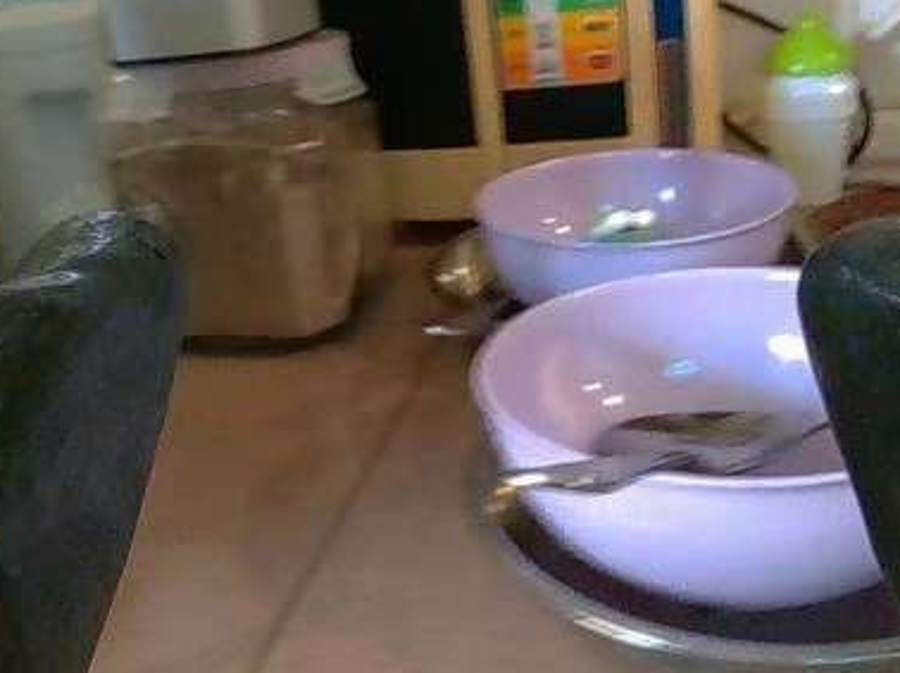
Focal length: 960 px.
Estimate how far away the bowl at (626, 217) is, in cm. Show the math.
True span ≈ 14.2 cm
Edge pixels: (486, 241), (793, 189)
Apparent span = √((793 − 486)² + (241 − 189)²) = 311 px
Distance = focal length × true span ÷ apparent span = 960 × 14.2 ÷ 311 = 43.8 cm
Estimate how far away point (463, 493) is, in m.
0.341
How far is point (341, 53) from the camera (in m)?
0.469
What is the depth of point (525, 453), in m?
0.252
